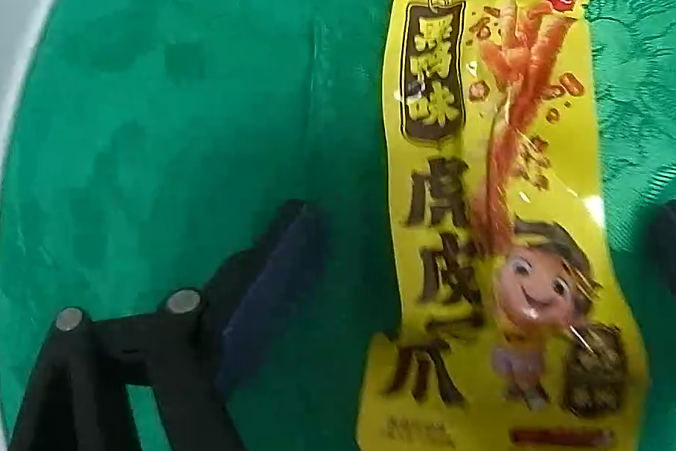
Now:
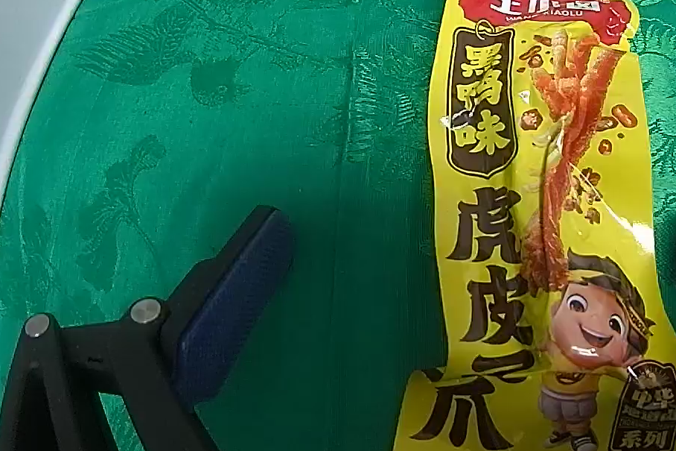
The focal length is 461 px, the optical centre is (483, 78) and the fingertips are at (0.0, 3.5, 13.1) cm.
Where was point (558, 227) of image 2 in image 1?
[504, 194]
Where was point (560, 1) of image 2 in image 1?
out of view
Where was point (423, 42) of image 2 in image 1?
[378, 16]
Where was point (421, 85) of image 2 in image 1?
[375, 59]
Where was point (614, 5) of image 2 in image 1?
out of view
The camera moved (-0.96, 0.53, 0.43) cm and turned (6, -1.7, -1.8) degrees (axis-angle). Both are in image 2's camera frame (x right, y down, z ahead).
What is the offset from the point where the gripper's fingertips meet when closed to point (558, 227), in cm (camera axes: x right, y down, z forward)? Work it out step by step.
In image 1: (504, 194)
Lens distortion: small
With the camera's turn undone = (504, 194) rotated by (-6, 1.7, 1.8) degrees = (514, 248)
Shift in x = 514 − 558 = -44 px
Pixels from centre = 514 − 483 = 31 px
Depth = (focal length × move right − pixels from centre × move ahead) / shift = (461 × (-0.96) − 31 × 0.43) / (-44) = (-442.56 − 13.33) / (-44) = -455.89 / (-44) = 10.4 cm
Right of the camera ≈ 1.8 cm
Down from the camera ≈ 3.5 cm
Offset = (right, down, depth) − fingertips = (1.8, 3.5, 10.4) − (0.0, 3.5, 13.1) = (1.8, 0.0, -2.7) cm
Between the fingers? maybe
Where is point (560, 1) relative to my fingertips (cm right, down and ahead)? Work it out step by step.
In image 1: out of view, so can't triangulate
Estimated depth ≈ 14.0 cm
Right of the camera = (x − centre x) × depth / focal length = (560 − 483) × 14.0 / 461 = 2.3 cm
Down from the camera = (y − centre y) × depth / focal length = (1 − 78) × 14.0 / 461 = -2.3 cm
Offset = (right, down, depth) − fingertips = (2.3, -2.3, 14.0) − (0.0, 3.5, 13.1) = (2.3, -5.8, 0.9) cm
Between the fingers? no
